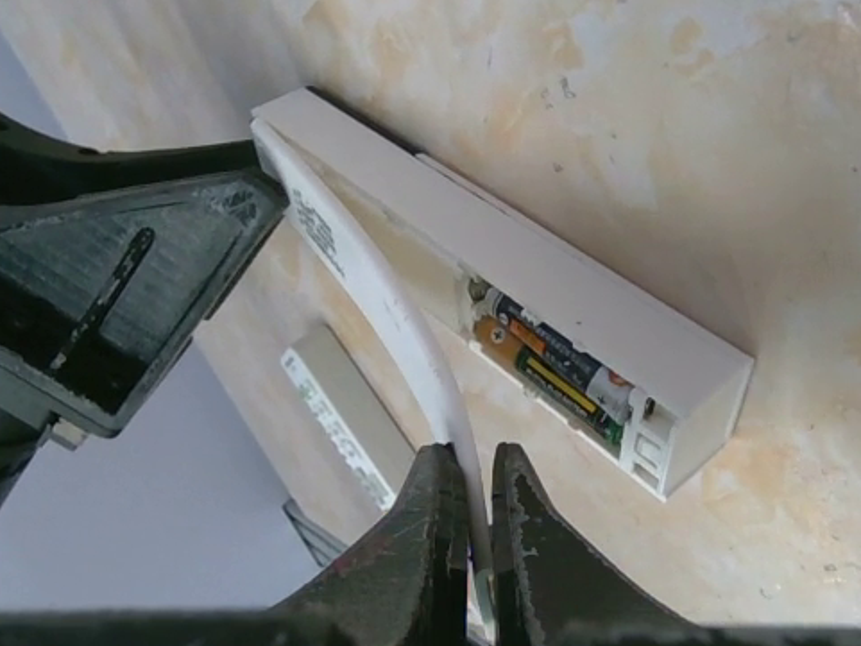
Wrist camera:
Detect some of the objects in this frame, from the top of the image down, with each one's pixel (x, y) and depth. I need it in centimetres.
- white open box: [439, 231]; 17.4 cm
- battery: [509, 349]; 16.7 cm
- battery: [589, 376]; 15.4 cm
- white rectangular device: [328, 380]; 33.3 cm

